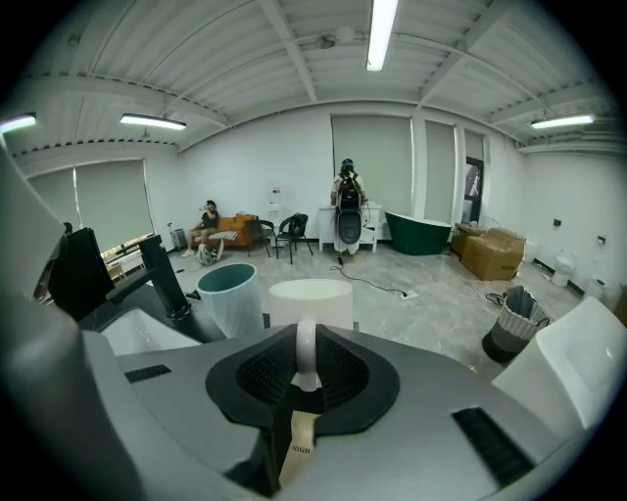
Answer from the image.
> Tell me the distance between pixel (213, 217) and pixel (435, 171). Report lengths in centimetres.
474.1 centimetres
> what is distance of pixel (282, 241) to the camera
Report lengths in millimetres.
2898 millimetres
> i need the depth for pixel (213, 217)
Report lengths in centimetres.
294.6 centimetres
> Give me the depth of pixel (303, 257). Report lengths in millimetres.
2367 millimetres
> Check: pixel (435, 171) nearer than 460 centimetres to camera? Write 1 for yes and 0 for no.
1
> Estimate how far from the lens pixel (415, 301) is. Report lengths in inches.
47.6 inches
